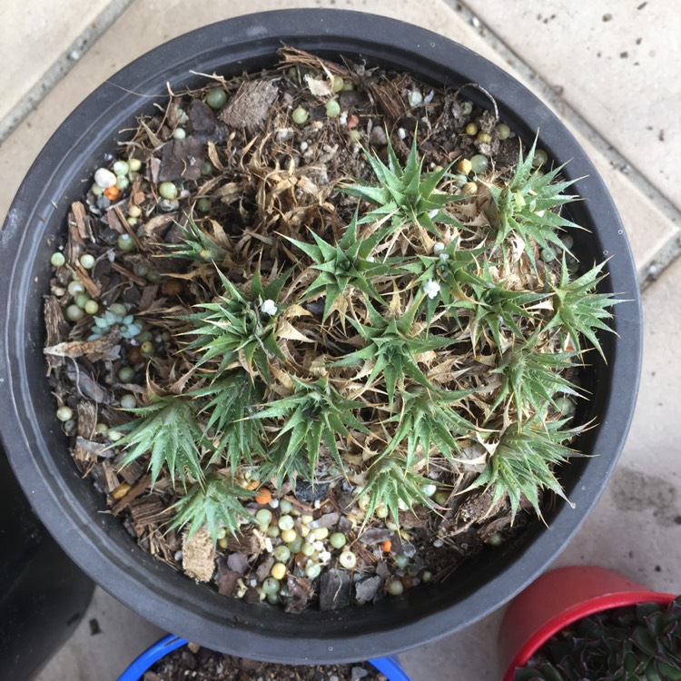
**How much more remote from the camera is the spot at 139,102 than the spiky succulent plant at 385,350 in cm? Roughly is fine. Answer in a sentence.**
From the viewpoint, the spot at 139,102 is farther than the spiky succulent plant at 385,350 by approximately 5 cm.

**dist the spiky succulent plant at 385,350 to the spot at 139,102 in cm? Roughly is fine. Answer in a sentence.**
The estimated distance from the spot at 139,102 to the spiky succulent plant at 385,350 is 10 cm.

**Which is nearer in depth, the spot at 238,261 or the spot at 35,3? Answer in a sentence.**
For the spot at 238,261 versus the spot at 35,3, closer to the camera is the spot at 238,261.

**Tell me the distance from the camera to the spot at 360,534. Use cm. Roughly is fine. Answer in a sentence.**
The spot at 360,534 sits 28 cm from the camera.

